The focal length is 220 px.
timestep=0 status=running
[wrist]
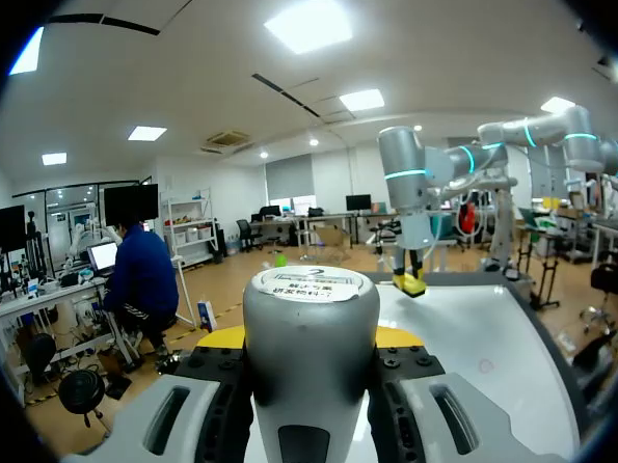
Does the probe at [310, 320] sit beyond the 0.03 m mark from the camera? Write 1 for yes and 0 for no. 1
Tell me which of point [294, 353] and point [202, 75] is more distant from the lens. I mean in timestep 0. Point [202, 75].
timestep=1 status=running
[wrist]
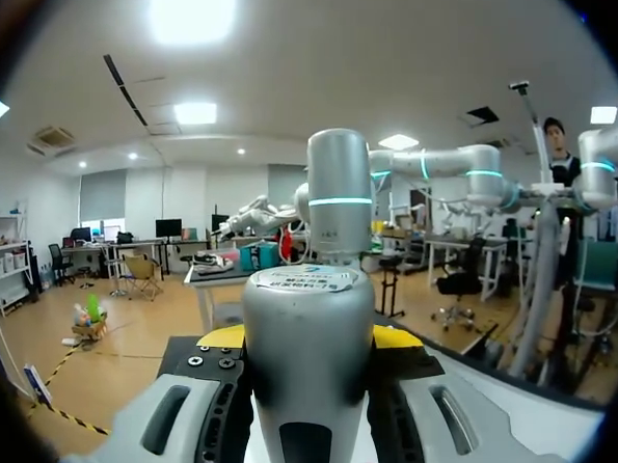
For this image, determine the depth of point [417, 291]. 2.95 m.
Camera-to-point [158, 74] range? 1.43 m.
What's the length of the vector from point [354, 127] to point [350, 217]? 3.57 m.
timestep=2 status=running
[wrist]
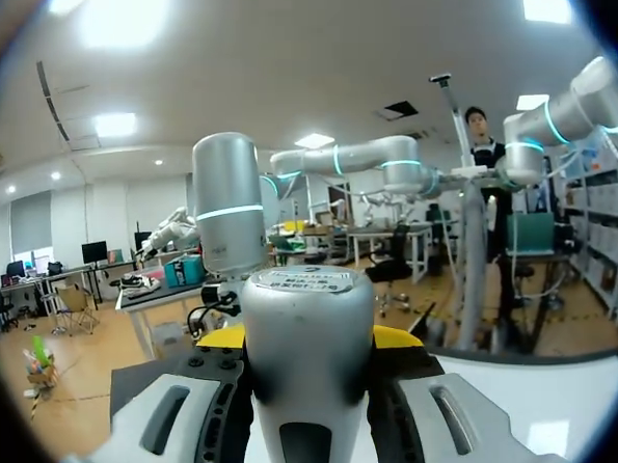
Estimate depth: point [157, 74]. 1.35 m.
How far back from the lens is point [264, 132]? 3.47 m.
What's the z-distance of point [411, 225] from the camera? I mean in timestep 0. 0.46 m.
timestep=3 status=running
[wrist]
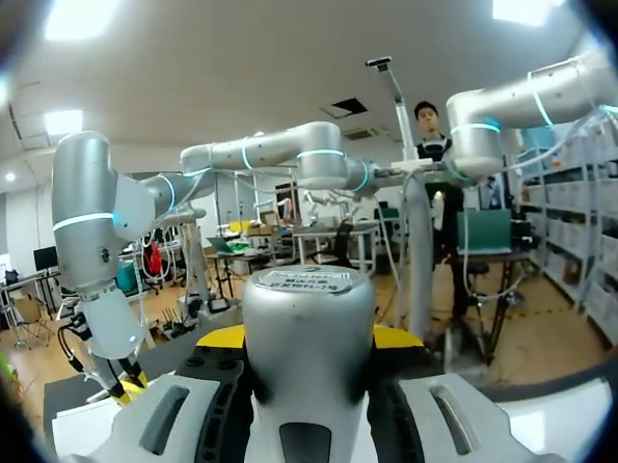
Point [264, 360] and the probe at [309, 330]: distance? 0.02 m.
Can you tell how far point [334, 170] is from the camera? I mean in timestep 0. 5.36 m.
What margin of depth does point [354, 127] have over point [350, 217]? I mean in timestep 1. 3.04 m.
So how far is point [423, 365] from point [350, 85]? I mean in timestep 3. 2.99 m.
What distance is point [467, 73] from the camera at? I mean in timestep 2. 1.56 m.
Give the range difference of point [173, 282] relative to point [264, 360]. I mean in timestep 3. 3.73 m.
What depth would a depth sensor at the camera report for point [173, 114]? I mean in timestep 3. 2.27 m.
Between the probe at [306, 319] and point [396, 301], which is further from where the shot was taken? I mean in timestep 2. Point [396, 301].
